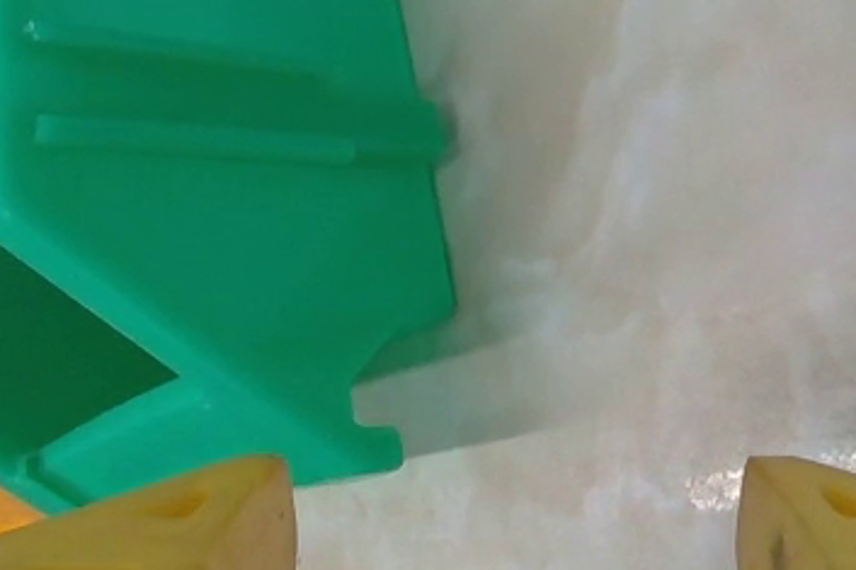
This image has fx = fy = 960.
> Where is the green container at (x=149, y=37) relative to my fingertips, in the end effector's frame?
53 mm left; 26 mm up; 63 mm forward
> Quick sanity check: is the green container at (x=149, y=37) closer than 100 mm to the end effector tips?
yep
